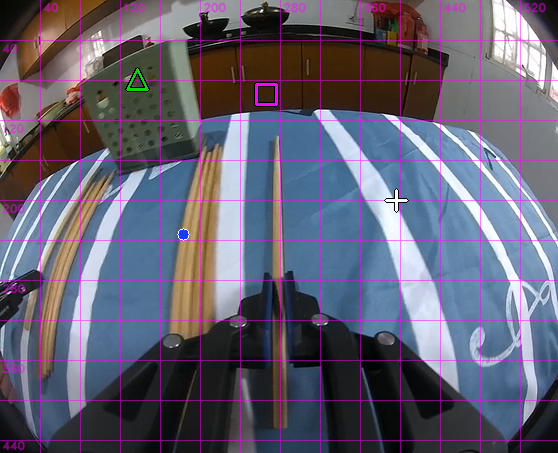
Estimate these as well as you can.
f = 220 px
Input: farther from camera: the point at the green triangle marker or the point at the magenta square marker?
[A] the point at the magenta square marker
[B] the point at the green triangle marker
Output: [A]
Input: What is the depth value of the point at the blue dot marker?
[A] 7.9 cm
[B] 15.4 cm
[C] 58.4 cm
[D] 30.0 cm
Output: [B]
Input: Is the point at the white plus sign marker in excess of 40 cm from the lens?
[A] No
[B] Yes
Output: [A]
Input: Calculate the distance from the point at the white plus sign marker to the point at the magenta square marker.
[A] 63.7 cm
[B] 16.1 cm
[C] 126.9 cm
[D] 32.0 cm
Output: [C]
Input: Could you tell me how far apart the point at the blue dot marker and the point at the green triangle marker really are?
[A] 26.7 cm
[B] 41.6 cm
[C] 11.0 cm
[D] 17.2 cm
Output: [D]
